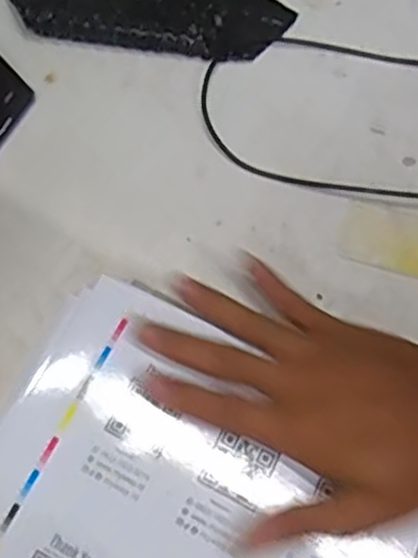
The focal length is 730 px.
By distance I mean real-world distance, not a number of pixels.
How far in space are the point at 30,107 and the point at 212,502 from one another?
281 millimetres

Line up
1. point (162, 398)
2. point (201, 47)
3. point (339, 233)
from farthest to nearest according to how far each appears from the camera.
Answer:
point (201, 47) → point (339, 233) → point (162, 398)

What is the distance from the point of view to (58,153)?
0.476 m

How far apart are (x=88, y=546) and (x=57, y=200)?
0.210 m

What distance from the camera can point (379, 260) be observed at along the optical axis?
0.451 metres

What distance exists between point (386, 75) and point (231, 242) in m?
0.168

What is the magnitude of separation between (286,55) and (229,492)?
29.5cm

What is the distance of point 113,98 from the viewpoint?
49.7cm

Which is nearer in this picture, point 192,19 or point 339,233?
point 339,233

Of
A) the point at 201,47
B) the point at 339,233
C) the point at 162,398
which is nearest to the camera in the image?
the point at 162,398

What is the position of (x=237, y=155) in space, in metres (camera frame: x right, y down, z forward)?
(0.018, -0.081, 0.477)

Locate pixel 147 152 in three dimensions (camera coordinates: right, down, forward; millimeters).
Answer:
(-41, -84, 480)

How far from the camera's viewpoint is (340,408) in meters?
0.369

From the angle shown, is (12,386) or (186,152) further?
(186,152)

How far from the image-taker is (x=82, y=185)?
1.535ft

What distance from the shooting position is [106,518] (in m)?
0.367

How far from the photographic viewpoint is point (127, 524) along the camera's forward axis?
0.367 metres

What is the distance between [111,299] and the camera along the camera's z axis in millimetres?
412

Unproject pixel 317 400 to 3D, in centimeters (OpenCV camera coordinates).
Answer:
(5.4, 6.0, 37.2)

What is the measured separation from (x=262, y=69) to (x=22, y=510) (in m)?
0.319

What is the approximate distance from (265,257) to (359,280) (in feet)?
0.187

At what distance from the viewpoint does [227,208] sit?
46.1cm

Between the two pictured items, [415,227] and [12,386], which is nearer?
[12,386]
